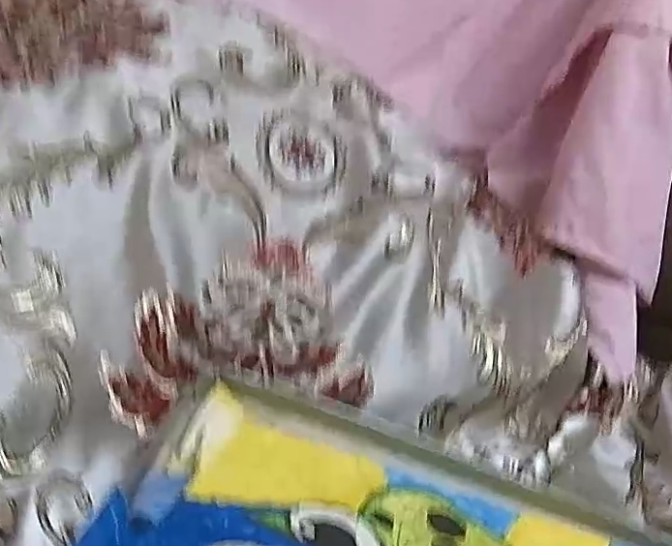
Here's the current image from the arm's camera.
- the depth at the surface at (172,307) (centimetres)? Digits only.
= 40.6
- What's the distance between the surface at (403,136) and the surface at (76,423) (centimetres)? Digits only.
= 33.6
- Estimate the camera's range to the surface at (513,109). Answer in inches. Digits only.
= 32.1
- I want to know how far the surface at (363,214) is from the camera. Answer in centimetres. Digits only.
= 47.4
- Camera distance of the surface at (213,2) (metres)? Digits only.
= 0.559
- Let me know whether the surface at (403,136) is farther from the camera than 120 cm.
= No.
